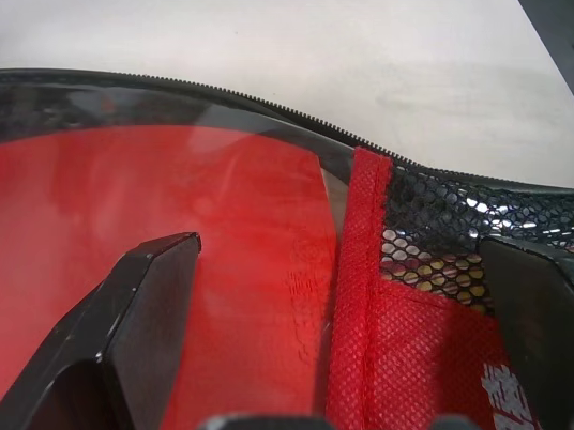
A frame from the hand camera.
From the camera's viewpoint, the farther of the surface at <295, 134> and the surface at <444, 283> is the surface at <295, 134>.
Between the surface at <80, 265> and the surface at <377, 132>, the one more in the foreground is the surface at <80, 265>.
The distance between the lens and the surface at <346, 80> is 20.9 centimeters.
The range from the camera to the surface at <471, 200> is 11.0 centimeters.
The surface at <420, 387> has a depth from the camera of 8.9 centimeters.
